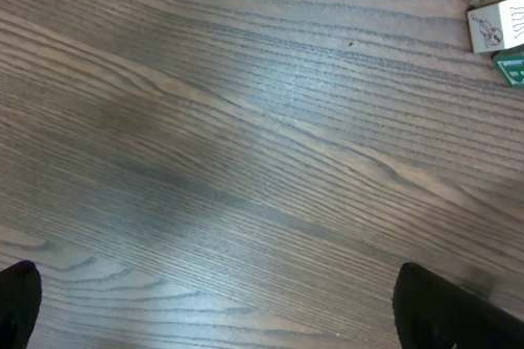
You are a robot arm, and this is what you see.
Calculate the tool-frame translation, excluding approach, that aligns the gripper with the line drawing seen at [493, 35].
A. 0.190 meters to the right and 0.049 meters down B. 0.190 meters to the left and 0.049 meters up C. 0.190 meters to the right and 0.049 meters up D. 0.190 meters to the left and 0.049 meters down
C. 0.190 meters to the right and 0.049 meters up
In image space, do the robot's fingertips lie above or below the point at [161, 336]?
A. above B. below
A. above
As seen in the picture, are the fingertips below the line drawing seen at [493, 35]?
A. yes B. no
A. yes
